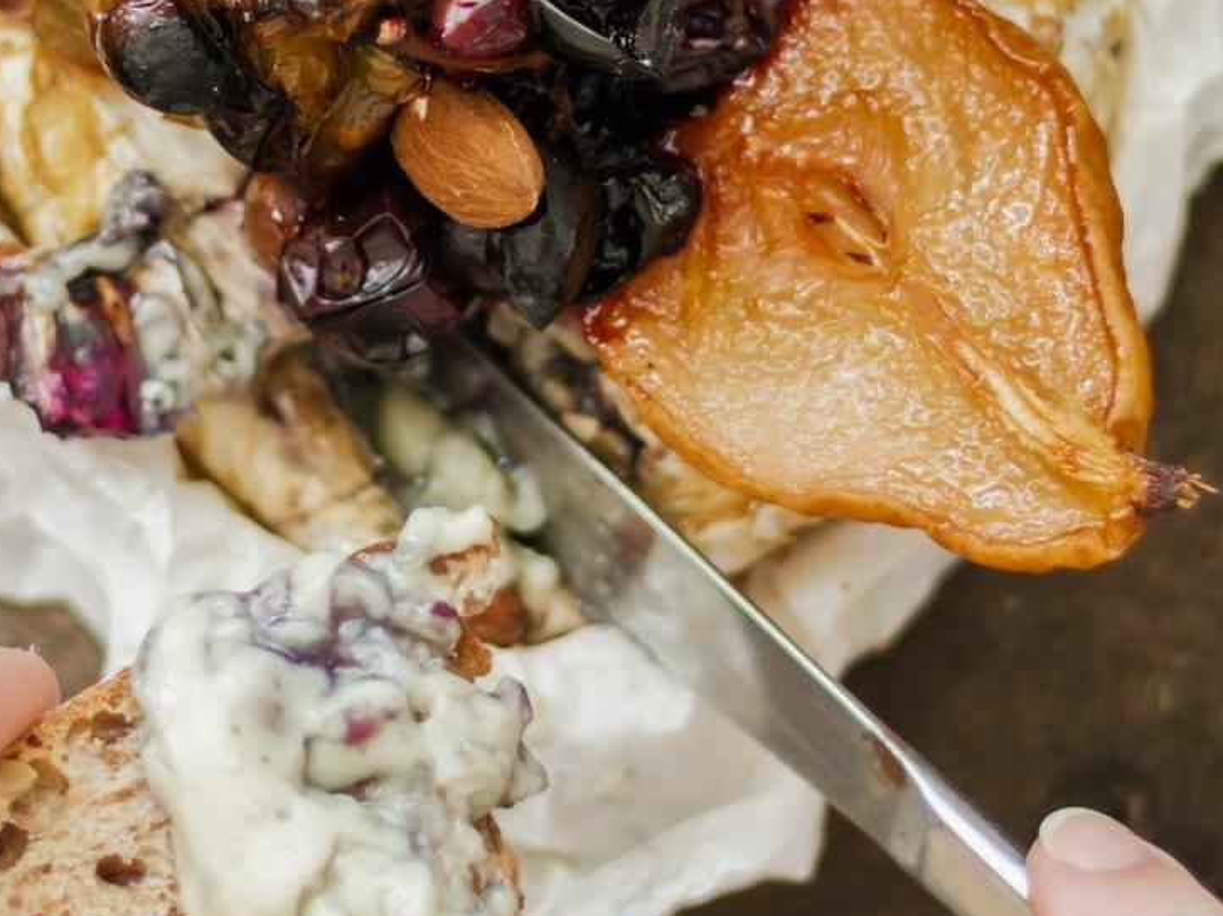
What is the distance between the camera and the point at (657, 517)? approx. 335 millimeters
What is the distance between the camera and the roasted pear half? approx. 317 millimeters
What is the distance between the camera and the baked camembert cheese seen at (565, 37)? approx. 303 millimeters
What is the distance between the camera and the metal knife? approx. 334 millimeters
